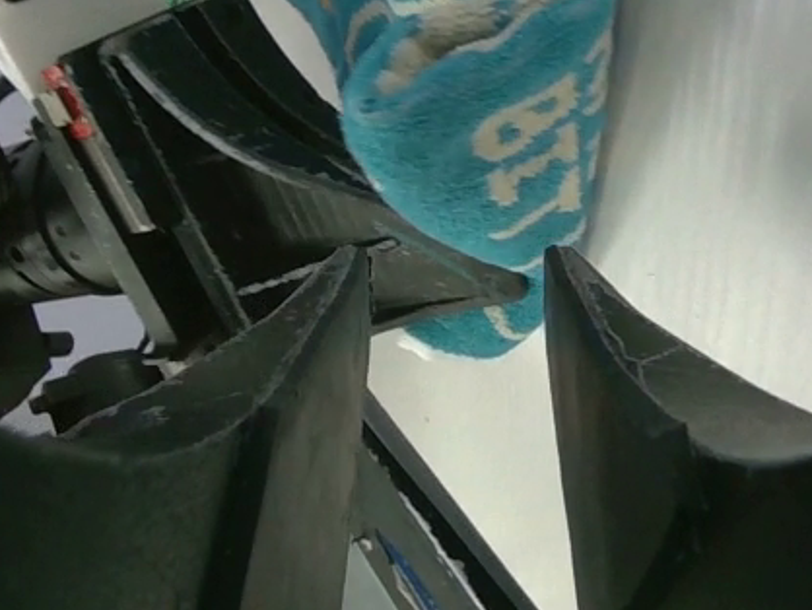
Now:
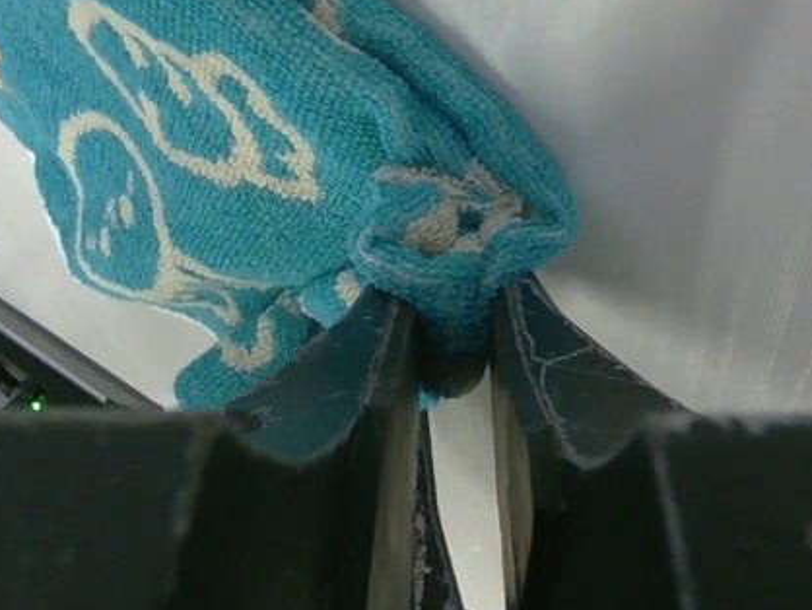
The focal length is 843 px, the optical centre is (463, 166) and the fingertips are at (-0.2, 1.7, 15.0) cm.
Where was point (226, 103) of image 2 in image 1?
out of view
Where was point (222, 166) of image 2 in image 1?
[424, 3]
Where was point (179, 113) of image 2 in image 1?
out of view
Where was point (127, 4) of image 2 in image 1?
out of view
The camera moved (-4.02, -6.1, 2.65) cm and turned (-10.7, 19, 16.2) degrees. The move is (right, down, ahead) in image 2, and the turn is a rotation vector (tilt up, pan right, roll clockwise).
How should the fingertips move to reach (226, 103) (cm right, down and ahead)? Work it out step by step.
Match in image 1: out of view, so can't triangulate
Depth by eye ≈ 14.4 cm
Right of the camera = (x - centre x) × depth / focal length = (226 - 463) × 14.4 / 843 = -4.0 cm
Down from the camera = (y - centre y) × depth / focal length = (103 - 166) × 14.4 / 843 = -1.1 cm
Offset = (right, down, depth) - fingertips = (-4.0, -1.1, 14.4) - (-0.2, 1.7, 15.0) = (-3.8, -2.8, -0.6) cm
Between the fingers? no
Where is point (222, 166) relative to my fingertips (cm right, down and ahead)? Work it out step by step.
Match in image 1: (424, 3)
Lens distortion: small
With the camera's turn undone = (424, 3) rotated by (10.7, -19, -16.2) degrees = (43, -126)
Disparity in y = -126 - 166 = -292 px
Pixels from centre = -126 - 166 = -292 px
Depth = (focal length × move down - pixels from centre × move ahead) / disparity = (843 × (-6.1) - (-292) × 2.65) / (-292) = (-5142.3 - (-773.8)) / (-292) = -4368.5 / (-292) = 15.0 cm
Right of the camera = (x - centre x) × depth / focal length = (222 - 463) × 15.0 / 843 = -4.3 cm
Down from the camera = (y - centre y) × depth / focal length = (166 - 166) × 15.0 / 843 = 0.0 cm
Offset = (right, down, depth) - fingertips = (-4.3, 0.0, 15.0) - (-0.2, 1.7, 15.0) = (-4.1, -1.7, 0.0) cm
Between the fingers? maybe
